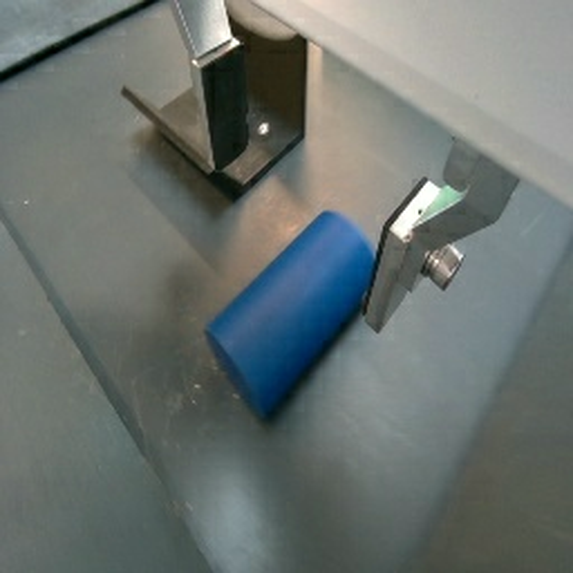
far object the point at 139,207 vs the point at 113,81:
the point at 113,81
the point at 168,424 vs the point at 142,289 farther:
the point at 142,289
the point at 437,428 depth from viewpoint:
7.7 in
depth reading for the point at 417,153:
12.0 in
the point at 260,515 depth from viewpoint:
7.0 in
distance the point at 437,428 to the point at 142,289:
7.9 in
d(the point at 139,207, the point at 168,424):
5.7 in
